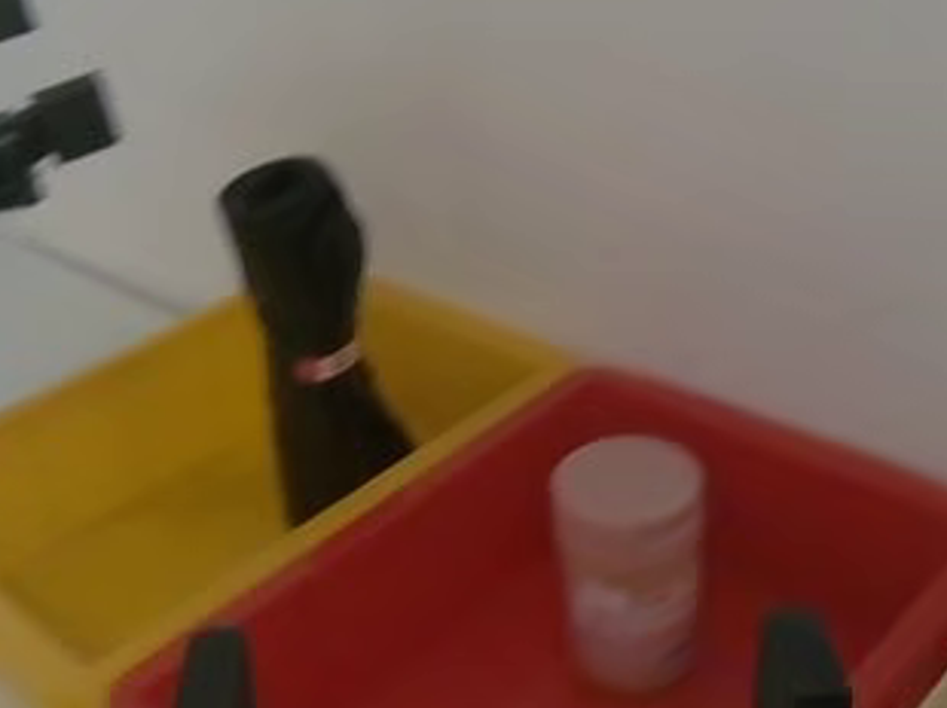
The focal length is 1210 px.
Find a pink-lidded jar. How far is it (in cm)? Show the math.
Location: (624, 492)
Edges: (627, 437), (627, 691)
Apparent span = 691 - 437 = 254 px
Physical span ~ 8.9 cm
Distance = focal length * physical span / apparent span = 1210 * 8.9 / 254 = 42.4 cm
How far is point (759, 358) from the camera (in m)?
0.447
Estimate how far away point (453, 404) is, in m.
0.541
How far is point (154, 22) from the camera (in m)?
0.612
